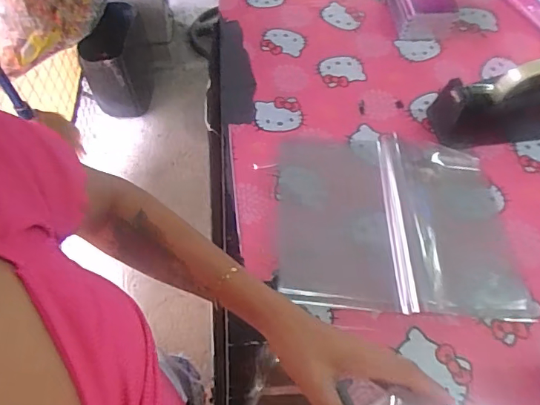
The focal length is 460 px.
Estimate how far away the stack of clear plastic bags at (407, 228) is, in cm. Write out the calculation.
Opposite edges: (278, 288), (539, 306)
True size ≈ 37.0 cm
Apparent size = √((539 − 278)² + (306 − 288)²) = 262 px
Distance = focal length × true size ÷ apparent size = 460 × 37.0 ÷ 262 = 65.0 cm
